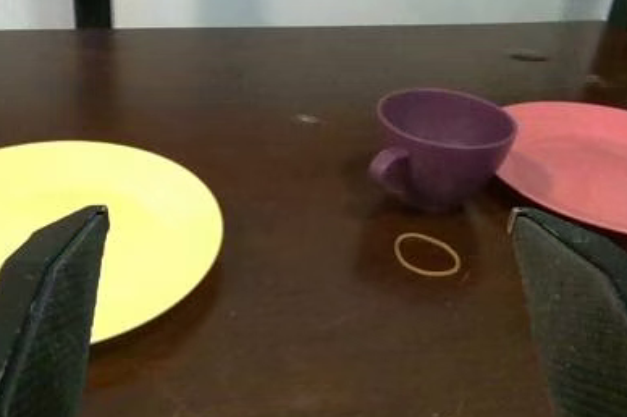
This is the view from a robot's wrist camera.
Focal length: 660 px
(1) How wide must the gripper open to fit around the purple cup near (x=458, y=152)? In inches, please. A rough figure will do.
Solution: It measures about 3 in.
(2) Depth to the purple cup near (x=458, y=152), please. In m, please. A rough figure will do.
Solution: Maybe 0.40 m.
